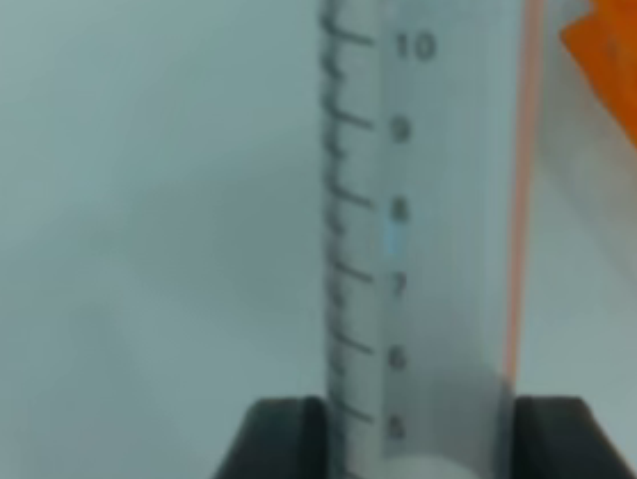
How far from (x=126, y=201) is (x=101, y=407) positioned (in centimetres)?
5.9

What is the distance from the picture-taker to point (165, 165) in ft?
1.304

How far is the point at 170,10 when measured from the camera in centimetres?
41.6

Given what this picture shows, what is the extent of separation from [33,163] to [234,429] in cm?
10.3

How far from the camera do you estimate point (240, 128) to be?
0.396 metres

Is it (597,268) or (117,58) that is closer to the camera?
(597,268)

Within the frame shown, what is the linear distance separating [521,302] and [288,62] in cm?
10.0

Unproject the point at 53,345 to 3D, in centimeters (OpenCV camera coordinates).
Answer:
(-7.2, 2.9, 38.5)

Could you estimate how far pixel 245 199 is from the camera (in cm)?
38.8

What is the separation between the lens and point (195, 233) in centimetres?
38.8

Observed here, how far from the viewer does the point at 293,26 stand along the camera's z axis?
15.95 inches

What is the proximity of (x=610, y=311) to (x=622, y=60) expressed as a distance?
6.6 cm

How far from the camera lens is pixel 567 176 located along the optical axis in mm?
369

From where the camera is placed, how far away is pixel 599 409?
0.345m

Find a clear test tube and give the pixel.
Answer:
(428, 119)

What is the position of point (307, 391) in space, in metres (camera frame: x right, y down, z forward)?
(-0.003, 0.039, 0.364)
